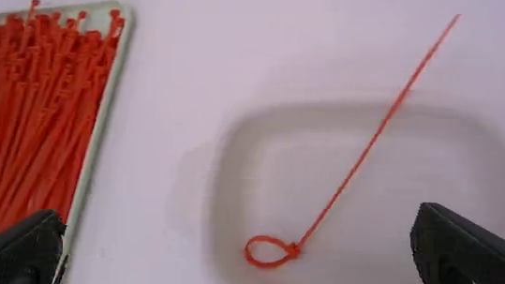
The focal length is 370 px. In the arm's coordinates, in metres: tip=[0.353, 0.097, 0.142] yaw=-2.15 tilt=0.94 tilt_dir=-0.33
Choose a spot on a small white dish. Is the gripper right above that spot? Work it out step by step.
Small white dish: pixel (227, 173)
Going straight down, the gripper lands at: (326, 252)
Error right in the picture: about -0.060 m
Error up in the picture: about 0.052 m
Picture right, in the arm's axes = (cos(yaw), sin(yaw)) = (cos(-2.15), sin(-2.15)) = (-0.547, -0.837)
Picture up, in the arm's axes = (-sin(yaw), cos(yaw)) = (0.837, -0.547)
Move = error right * picture right + error up * picture up = -0.060 * (-0.547, -0.837) + 0.052 * (0.837, -0.547) = (0.076, 0.022) m
Target = tip + move = (0.353, 0.097) + (0.076, 0.022) = (0.429, 0.119) m
Length of the move = sqrt(0.076^2 + 0.022^2) = 0.079 m
Lined up (within 0.02 m)? 0.079 >= 0.02, so no
